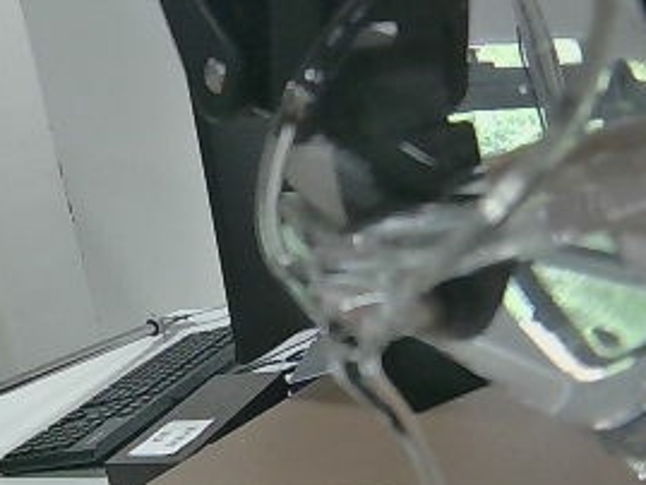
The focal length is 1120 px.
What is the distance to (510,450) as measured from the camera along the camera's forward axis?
2.425 feet

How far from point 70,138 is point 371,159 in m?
2.32

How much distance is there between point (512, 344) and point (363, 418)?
2.261 ft

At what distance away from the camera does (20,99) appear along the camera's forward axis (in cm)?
238.3

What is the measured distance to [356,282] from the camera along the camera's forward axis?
0.567 feet

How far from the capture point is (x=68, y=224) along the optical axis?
241.0 centimetres

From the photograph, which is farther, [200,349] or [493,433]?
[200,349]

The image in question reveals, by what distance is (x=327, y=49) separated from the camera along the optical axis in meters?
0.17

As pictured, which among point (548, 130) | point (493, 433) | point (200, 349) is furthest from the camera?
point (200, 349)

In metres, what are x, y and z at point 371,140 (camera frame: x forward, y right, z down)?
(0.175, 0.007, -0.016)

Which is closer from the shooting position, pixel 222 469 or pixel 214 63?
pixel 214 63

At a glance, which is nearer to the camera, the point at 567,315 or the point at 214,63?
the point at 567,315

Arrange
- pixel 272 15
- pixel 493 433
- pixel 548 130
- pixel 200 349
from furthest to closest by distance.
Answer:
pixel 200 349
pixel 493 433
pixel 272 15
pixel 548 130

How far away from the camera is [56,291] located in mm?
2470

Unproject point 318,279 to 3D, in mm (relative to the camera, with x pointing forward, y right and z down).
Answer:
(177, -1, 6)

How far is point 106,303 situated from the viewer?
2.48 m

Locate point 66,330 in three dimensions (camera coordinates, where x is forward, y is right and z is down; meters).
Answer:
(2.484, -0.581, 0.197)

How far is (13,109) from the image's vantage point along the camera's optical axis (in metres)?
2.39

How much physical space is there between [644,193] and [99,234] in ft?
7.82

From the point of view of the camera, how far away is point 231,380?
114.3 centimetres

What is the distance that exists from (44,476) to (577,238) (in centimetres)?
106.1

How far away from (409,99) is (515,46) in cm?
1.7

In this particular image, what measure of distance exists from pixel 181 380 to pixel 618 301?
3.838 feet
